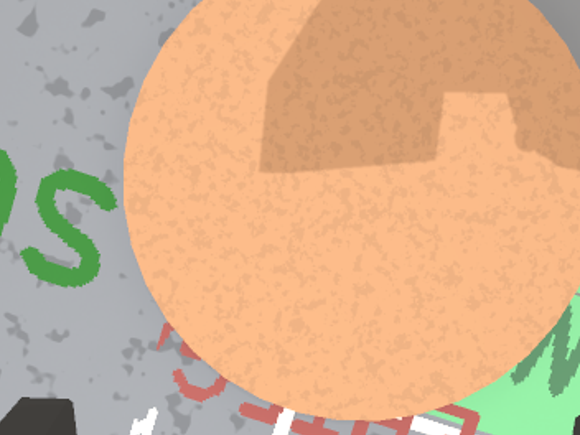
What depth does the camera see the coaster located at (363, 178) at? No need to be exact.
Answer: Roughly 192 millimeters.
Give me the depth of the point at (508, 297). No need to be exact.
Answer: Roughly 191 millimeters.
Tell me the distance between the camera and the point at (422, 53). No need to be exact.
Answer: Roughly 191 millimeters.
Estimate the camera's range to the point at (114, 178). No need to be exact.
Answer: Roughly 199 millimeters.
Depth to the point at (376, 30), please. No need to be exact.
Answer: Roughly 192 millimeters.
Work out how far the point at (481, 229) is from the camera's viewpoint. No need to be exact.
Answer: Roughly 191 millimeters.
